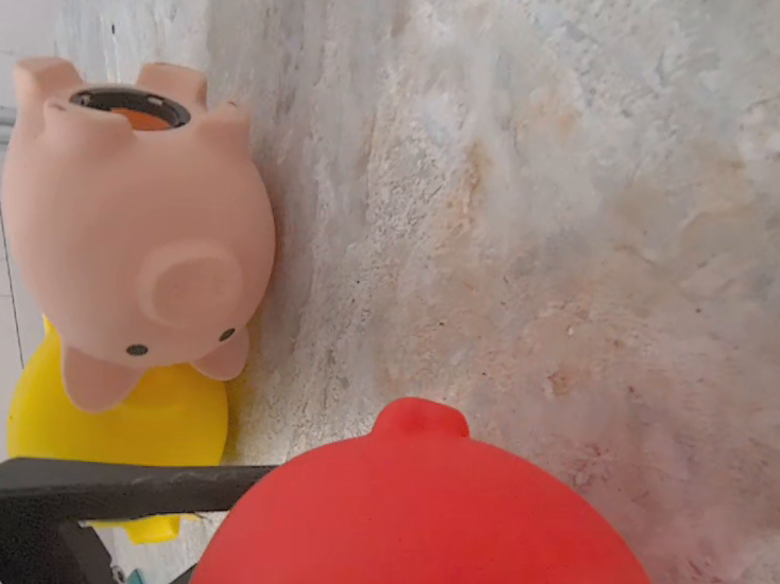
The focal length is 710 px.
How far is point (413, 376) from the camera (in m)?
0.24
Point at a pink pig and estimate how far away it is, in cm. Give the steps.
Pixel: (136, 195)
Edges: (12, 248), (264, 185)
Apparent size = √((264 − 12)² + (248 − 185)²) = 260 px
Physical size ≈ 9.5 cm
Distance from the camera = focal length × physical size ÷ apparent size = 710 × 9.5 ÷ 260 = 25.9 cm
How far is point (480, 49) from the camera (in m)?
0.20
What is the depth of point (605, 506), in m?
0.18
